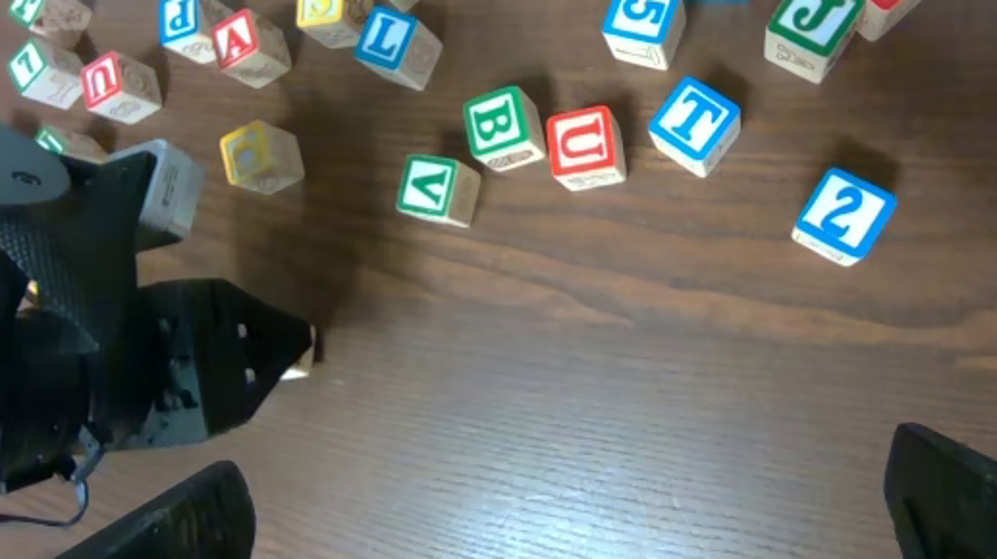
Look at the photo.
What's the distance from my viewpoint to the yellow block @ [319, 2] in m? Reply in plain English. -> It's 0.344 m away.
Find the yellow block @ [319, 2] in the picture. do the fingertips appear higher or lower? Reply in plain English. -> The fingertips are lower in the picture.
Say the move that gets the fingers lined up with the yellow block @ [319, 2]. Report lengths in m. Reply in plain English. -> 0.128 m left and 0.061 m up.
